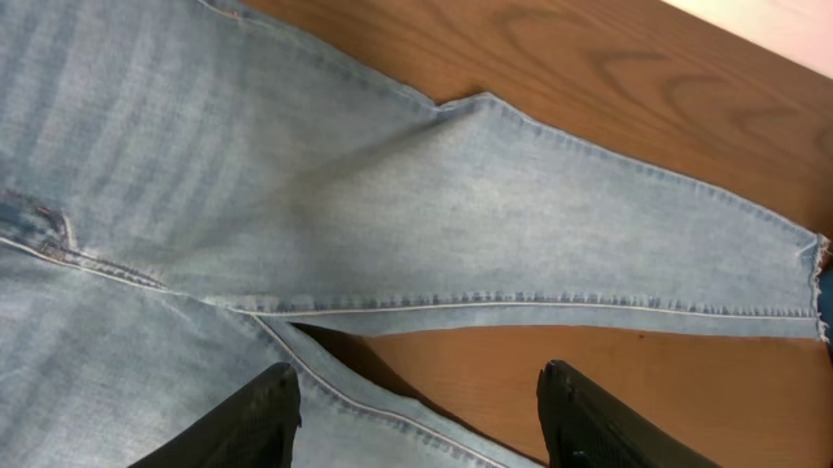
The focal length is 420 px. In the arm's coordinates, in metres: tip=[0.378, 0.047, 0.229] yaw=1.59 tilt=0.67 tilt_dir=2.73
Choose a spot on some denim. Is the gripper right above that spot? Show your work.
Denim: at (250, 194)
Spot straight below the gripper: (318, 321)
Gap right in the image: about -0.054 m
Gap up in the image: about 0.094 m
Image right, in the arm's axes = (cos(yaw), sin(yaw)) = (cos(1.59), sin(1.59)) = (-0.019, 1.000)
Image up, in the arm's axes = (-sin(yaw), cos(yaw)) = (-1.000, -0.019)
Move = gap right * image right + gap up * image up = -0.054 * (-0.019, 1.000) + 0.094 * (-1.000, -0.019) = (-0.093, -0.056) m
New position = tip + move = (0.378, 0.047) + (-0.093, -0.056) = (0.285, -0.009) m
Length of the move = sqrt((-0.093)^2 + (-0.056)^2) = 0.109 m
Lined up (within 0.02 m)? 0.109 >= 0.02, so no
